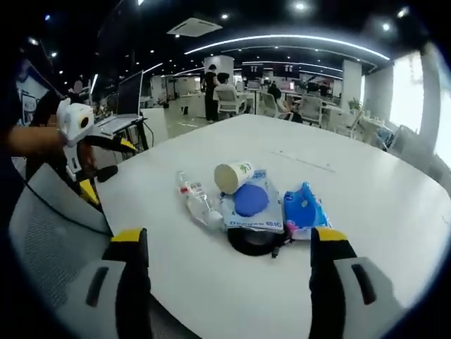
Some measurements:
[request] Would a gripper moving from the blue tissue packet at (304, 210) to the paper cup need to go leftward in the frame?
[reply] Yes.
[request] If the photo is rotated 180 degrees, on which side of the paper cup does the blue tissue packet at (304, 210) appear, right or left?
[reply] Left.
